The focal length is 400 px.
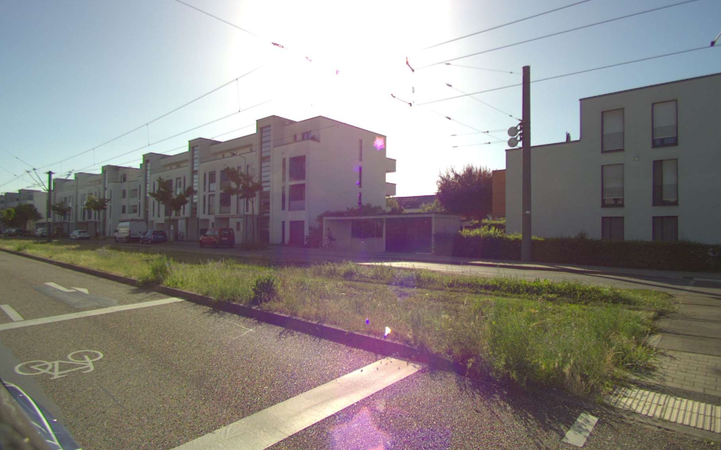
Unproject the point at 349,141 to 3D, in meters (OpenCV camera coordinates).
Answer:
(-1.15, -8.64, 41.94)

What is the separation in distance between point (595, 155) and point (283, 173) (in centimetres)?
2759

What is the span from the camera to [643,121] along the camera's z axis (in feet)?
68.2

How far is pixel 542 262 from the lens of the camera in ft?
67.4

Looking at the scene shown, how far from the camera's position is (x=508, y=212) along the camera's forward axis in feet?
83.0

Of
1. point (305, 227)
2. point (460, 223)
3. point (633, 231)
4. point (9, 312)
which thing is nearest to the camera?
point (9, 312)

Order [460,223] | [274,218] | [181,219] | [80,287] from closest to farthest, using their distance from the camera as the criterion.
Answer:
[80,287]
[460,223]
[274,218]
[181,219]

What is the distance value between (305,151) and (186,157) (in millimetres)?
27325

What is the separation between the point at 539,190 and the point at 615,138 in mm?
4654

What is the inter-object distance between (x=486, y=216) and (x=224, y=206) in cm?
3189

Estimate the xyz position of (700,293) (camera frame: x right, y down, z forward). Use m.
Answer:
(8.51, 1.67, 10.08)

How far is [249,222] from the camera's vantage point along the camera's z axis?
1533 inches

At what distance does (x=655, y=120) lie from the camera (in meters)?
20.6

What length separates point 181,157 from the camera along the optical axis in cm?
5764

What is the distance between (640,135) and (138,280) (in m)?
23.7

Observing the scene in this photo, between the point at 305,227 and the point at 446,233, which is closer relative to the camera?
the point at 446,233

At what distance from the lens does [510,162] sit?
82.9 feet

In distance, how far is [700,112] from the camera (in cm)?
1932

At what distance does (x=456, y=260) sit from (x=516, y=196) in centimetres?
674

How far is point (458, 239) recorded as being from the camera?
23.3 metres

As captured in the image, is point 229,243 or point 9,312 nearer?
point 9,312

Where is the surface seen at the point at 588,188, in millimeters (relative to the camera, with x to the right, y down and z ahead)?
(12766, -1967, 22357)
